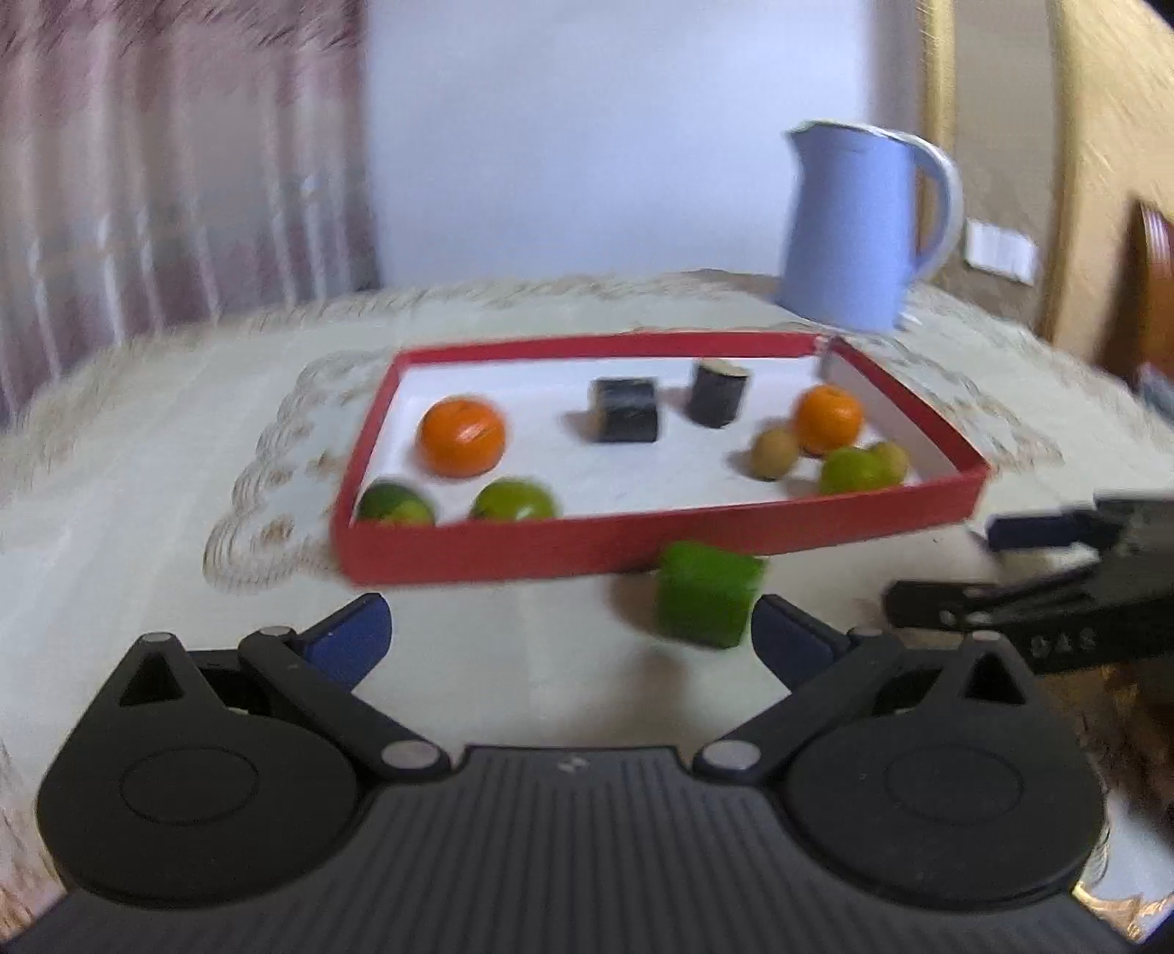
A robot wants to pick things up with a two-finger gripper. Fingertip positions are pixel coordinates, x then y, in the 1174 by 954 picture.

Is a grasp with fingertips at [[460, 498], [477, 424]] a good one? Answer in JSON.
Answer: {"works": true}

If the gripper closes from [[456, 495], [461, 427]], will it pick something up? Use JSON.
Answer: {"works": true}

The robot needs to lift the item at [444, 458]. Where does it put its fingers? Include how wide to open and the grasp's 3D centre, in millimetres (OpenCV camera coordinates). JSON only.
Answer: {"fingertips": [[409, 459], [523, 453]], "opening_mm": 60, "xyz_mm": [-55, -5, 277]}

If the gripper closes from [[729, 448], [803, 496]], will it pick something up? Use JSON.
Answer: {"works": true}

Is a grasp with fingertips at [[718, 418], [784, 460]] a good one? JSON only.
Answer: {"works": false, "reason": "finger_hits_object"}

